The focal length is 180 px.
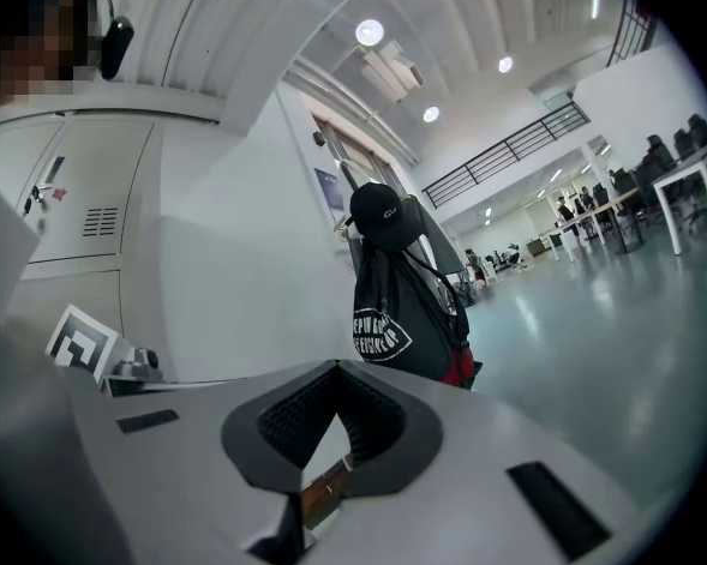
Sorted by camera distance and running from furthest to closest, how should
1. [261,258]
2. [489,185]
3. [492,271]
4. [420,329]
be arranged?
[492,271] > [489,185] > [261,258] > [420,329]

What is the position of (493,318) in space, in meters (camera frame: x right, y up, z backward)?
(2.116, -0.554, -2.369)

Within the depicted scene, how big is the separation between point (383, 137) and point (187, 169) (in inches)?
199.21

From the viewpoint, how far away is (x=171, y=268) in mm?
517

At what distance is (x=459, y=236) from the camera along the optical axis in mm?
6392

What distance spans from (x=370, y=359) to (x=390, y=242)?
1.039ft

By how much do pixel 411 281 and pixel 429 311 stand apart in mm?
92

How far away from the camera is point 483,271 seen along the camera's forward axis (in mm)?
5364

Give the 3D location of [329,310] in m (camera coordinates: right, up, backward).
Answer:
(-0.143, -0.166, -1.072)

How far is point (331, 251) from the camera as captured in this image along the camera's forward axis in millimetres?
1262

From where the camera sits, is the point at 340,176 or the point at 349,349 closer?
the point at 340,176

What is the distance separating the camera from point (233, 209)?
2.639ft

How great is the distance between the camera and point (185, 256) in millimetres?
574

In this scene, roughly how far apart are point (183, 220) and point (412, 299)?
3.223 ft

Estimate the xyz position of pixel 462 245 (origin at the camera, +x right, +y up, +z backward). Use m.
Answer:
(4.209, 1.389, -6.370)

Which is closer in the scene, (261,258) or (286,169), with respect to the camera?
(261,258)

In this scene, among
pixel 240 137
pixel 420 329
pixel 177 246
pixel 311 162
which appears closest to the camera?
pixel 420 329

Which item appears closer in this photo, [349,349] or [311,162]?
[349,349]

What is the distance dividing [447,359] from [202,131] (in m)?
1.762

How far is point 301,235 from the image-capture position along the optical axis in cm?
110.4

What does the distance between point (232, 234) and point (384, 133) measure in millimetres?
5100

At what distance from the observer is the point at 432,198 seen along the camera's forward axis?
5.465 meters

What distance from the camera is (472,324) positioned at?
2529 mm
